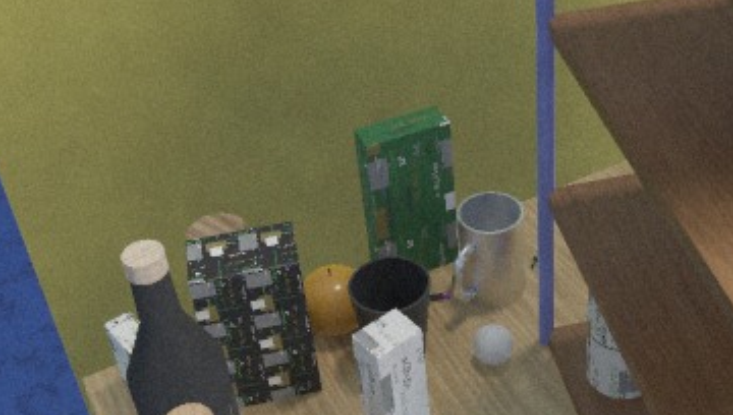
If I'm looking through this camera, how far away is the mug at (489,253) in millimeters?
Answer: From the viewpoint of this photo, the mug at (489,253) is 1059 mm away.
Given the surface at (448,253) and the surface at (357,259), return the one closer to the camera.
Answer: Of the surface at (448,253) and the surface at (357,259), the camera is closer to the surface at (448,253).
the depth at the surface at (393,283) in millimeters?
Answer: The estimated depth of the surface at (393,283) from the camera is 1053 mm.
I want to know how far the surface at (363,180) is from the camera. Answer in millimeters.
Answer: Looking through the camera, the surface at (363,180) is about 1087 mm away.
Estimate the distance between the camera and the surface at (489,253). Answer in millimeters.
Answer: From the lens, the surface at (489,253) is about 1059 mm away.
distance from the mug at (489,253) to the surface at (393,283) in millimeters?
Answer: From the mug at (489,253) to the surface at (393,283) it is 102 mm.
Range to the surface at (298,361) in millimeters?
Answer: Seen from the camera, the surface at (298,361) lies at a depth of 1012 mm.
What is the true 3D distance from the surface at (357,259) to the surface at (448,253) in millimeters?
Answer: The Euclidean distance from the surface at (357,259) to the surface at (448,253) measures 485 mm.
